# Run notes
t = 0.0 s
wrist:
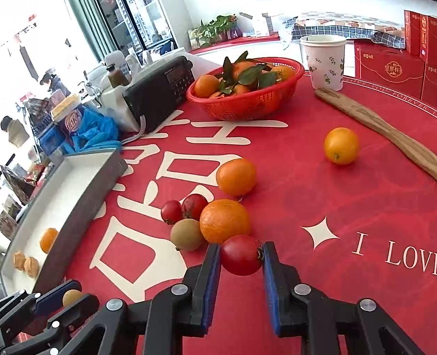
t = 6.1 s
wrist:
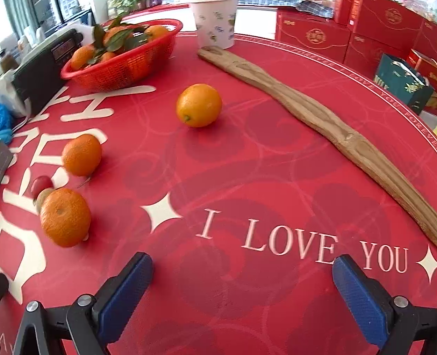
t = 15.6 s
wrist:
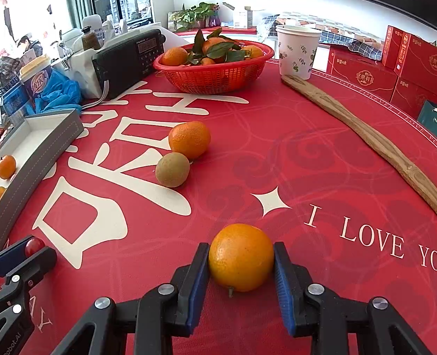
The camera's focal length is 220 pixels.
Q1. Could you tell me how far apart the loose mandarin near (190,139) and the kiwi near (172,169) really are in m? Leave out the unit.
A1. 0.029

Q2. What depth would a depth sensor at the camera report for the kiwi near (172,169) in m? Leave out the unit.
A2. 0.154

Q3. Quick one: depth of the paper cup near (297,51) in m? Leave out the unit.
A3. 0.261

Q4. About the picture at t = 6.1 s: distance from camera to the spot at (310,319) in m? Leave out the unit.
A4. 0.086

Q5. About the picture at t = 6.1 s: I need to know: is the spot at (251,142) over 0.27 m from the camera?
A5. nope

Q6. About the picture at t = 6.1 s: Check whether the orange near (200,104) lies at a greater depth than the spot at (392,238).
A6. yep

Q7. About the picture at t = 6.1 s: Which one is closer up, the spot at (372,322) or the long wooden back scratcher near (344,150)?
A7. spot at (372,322)

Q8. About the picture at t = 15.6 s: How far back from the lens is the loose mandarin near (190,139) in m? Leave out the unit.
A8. 0.167

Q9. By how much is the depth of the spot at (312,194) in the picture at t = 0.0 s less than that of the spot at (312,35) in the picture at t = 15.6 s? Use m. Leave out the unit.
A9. 0.067

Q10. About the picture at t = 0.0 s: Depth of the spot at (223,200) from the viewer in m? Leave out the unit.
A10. 0.156

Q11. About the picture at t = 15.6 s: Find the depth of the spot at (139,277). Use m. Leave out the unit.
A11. 0.120

